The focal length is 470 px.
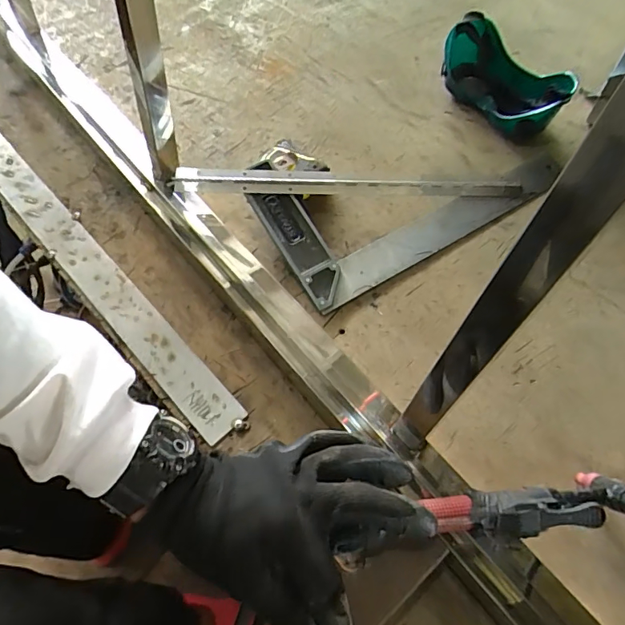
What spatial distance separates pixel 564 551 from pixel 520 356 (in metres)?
0.173

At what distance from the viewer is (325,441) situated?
13.29 inches

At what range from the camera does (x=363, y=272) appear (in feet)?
1.676

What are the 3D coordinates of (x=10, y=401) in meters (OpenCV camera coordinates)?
(-0.163, 0.048, 0.256)

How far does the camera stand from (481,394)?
1.483 feet

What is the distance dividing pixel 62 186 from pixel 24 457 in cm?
42.1

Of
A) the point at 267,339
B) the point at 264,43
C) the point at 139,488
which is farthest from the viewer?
the point at 264,43

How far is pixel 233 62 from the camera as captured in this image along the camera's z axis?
695mm

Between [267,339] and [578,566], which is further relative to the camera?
[267,339]

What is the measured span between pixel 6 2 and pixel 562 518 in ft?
2.978

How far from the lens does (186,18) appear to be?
2.437 ft

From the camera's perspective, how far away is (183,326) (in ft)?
1.635

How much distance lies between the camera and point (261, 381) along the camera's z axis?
46.8cm

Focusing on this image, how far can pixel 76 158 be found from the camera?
0.615 metres

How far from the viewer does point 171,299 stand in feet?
1.691

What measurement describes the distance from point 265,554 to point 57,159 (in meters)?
0.564

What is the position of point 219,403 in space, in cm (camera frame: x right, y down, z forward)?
(-9.0, 8.8, 45.7)

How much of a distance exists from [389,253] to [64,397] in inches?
14.24

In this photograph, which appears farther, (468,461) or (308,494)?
(468,461)

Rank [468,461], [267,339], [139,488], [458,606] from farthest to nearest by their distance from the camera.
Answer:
1. [267,339]
2. [468,461]
3. [458,606]
4. [139,488]

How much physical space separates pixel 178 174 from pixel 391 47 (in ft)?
1.349

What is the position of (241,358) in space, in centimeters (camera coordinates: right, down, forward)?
(-7.2, 4.7, 48.0)
